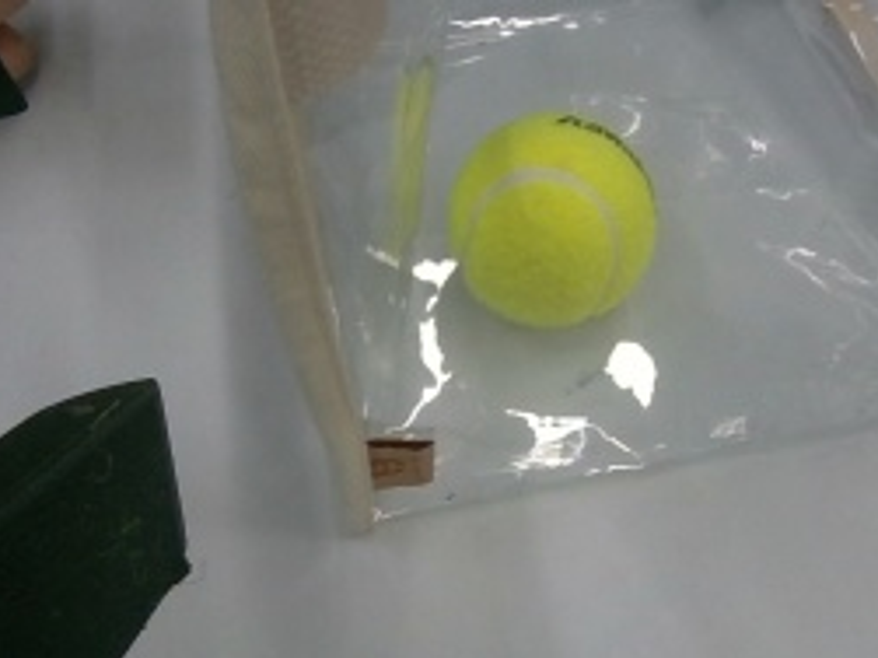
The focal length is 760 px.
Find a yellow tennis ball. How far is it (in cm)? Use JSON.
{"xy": [554, 197], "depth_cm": 21.6}
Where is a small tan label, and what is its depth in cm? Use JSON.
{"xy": [400, 460], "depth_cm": 20.2}
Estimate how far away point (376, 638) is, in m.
0.230
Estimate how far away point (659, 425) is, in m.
0.258
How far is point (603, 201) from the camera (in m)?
0.220
